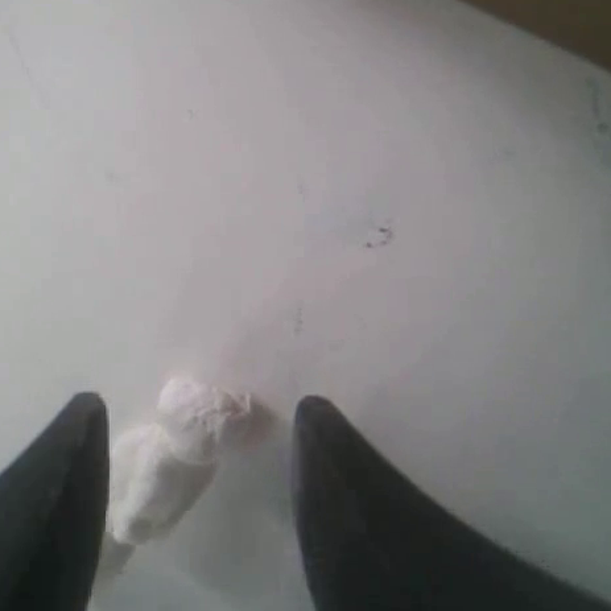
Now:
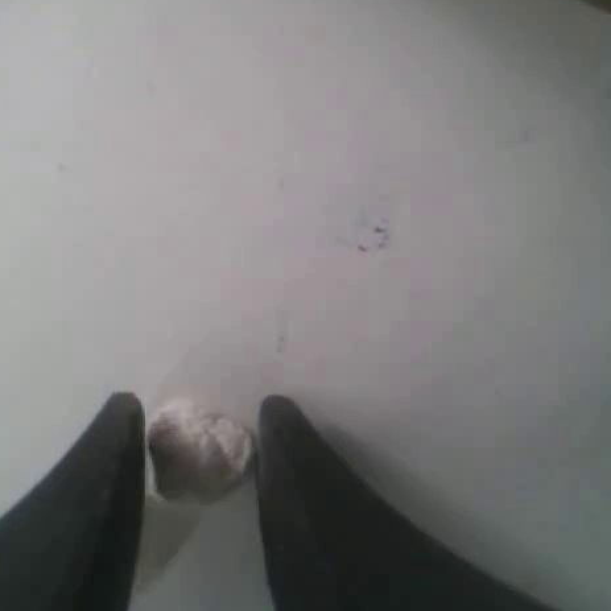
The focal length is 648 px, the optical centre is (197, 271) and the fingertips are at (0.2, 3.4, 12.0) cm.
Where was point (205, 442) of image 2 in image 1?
[218, 413]
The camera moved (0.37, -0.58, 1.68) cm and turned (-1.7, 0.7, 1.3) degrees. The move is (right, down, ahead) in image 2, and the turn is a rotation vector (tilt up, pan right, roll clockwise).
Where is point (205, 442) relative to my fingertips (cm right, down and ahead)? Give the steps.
Match in image 1: (218, 413)
Lens distortion: small
With the camera's turn undone = (218, 413) rotated by (1.7, -0.7, -1.3) degrees = (213, 393)
Parallax in y = 393 − 442 = -49 px
Pixels from centre = 393 − 271 = 122 px
Depth = (focal length × move down − pixels from centre × move ahead) / parallax = (648 × (-0.58) − 122 × 1.68) / (-49) = (-375.84 − 204.96) / (-49) = -580.8 / (-49) = 11.9 cm
Right of the camera = (x − centre x) × depth / focal length = (205 − 197) × 11.9 / 648 = 0.1 cm
Down from the camera = (y − centre y) × depth / focal length = (442 − 271) × 11.9 / 648 = 3.1 cm
Offset = (right, down, depth) − fingertips = (0.1, 3.1, 11.9) − (0.2, 3.4, 12.0) = (-0.1, -0.3, -0.1) cm
Is that point where the fingertips would close? yes
